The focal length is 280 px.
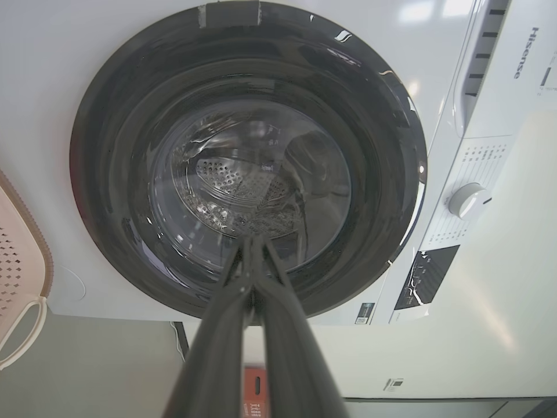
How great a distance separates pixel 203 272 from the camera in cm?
52.9

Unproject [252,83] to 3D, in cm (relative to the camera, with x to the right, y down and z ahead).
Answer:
(-3.5, -16.6, 38.6)

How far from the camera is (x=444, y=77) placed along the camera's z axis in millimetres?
410

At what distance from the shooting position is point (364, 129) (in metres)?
0.405

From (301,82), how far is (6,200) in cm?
45.8

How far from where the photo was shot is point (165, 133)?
0.410 metres

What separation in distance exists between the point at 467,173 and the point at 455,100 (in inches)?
4.89

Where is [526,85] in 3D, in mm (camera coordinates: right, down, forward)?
(348, -174, 419)

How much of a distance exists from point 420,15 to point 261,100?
0.228 metres

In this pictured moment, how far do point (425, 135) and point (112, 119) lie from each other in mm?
447

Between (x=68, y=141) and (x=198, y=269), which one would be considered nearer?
(x=68, y=141)

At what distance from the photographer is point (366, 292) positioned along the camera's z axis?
0.598 metres

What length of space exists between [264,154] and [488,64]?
0.331 m

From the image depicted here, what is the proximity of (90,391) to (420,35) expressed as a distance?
1.144 meters

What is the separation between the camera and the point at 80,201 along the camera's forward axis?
1.359ft

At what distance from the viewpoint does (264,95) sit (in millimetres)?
398

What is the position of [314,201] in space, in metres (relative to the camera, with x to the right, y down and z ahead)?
(0.060, -0.013, 0.489)

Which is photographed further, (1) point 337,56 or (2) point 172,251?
(2) point 172,251

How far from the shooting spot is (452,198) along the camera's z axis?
1.641 feet

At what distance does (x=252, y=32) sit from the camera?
1.126 feet

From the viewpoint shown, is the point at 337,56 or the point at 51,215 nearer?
the point at 337,56
